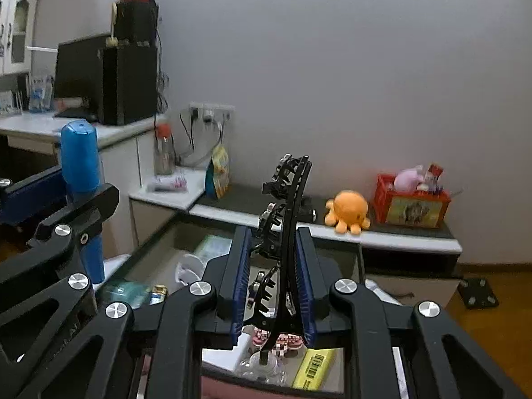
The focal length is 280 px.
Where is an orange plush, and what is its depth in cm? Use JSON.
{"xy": [349, 208], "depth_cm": 103.3}
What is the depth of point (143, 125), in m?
1.164
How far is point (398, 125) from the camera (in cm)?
117.9
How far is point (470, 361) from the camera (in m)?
0.042
